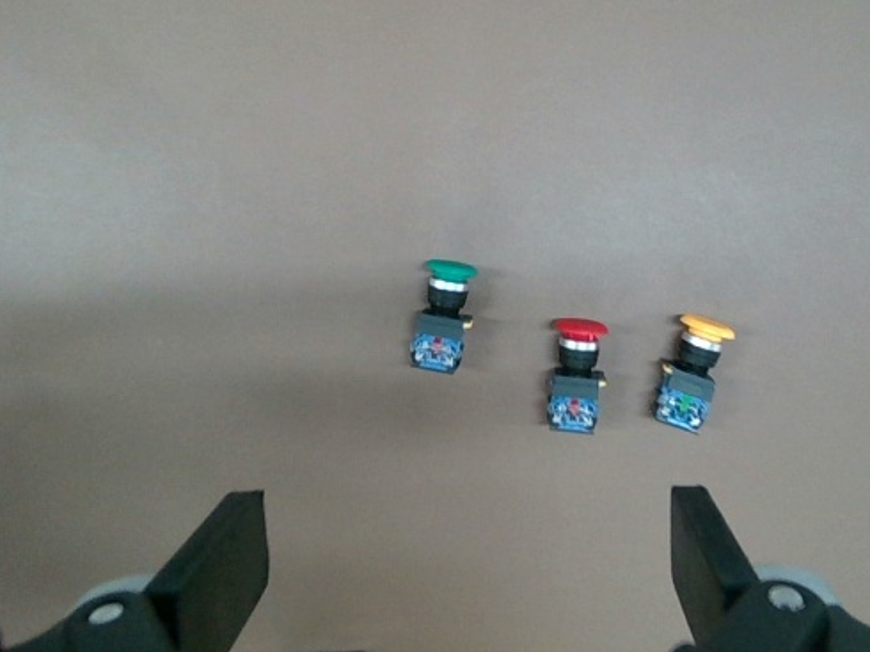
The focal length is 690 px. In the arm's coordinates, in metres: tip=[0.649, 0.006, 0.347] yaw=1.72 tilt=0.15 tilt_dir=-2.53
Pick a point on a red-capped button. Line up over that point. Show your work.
Red-capped button: pixel (574, 327)
Spot straight below the gripper: (527, 336)
Offset right in the picture ≈ 0.035 m
Offset up in the picture ≈ 0.009 m
Picture right, in the arm's axes = (cos(yaw), sin(yaw)) = (cos(1.72), sin(1.72)) = (-0.149, 0.989)
Picture up, in the arm's axes = (-sin(yaw), cos(yaw)) = (-0.989, -0.149)
Move = offset right · picture right + offset up · picture up = 0.035 · (-0.149, 0.989) + 0.009 · (-0.989, -0.149) = (-0.014, 0.033) m
Target = tip + move = (0.649, 0.006) + (-0.014, 0.033) = (0.635, 0.039) m
Length of the move = √((-0.014)² + 0.033²) = 0.036 m
Already lined up (within 0.02 m)? 0.036 ≥ 0.02, so no
